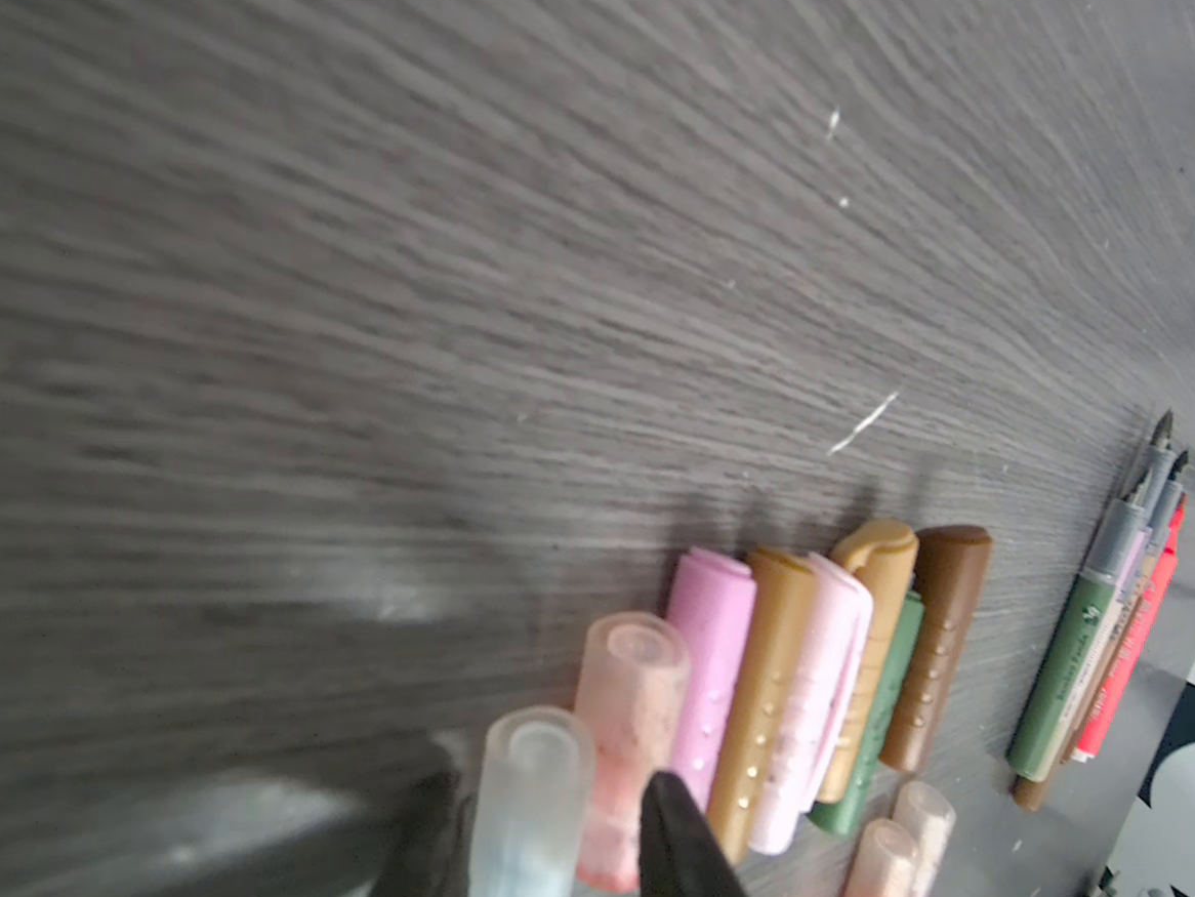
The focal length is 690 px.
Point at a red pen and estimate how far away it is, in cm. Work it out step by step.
Position in the image: (1170, 557)
Opposite edges: (1081, 760), (1178, 536)
Size in the image = √((1178 - 1081)² + (760 - 536)²) = 244 px
True size ≈ 10.5 cm
Distance = focal length × true size / size in the image = 690 × 10.5 / 244 = 29.7 cm
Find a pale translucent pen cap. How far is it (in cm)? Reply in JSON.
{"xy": [535, 787], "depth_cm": 9.0}
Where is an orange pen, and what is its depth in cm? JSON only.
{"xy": [883, 864], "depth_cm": 20.2}
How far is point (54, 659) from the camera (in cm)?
6.2
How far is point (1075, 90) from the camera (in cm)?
15.2
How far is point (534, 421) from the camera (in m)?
0.088
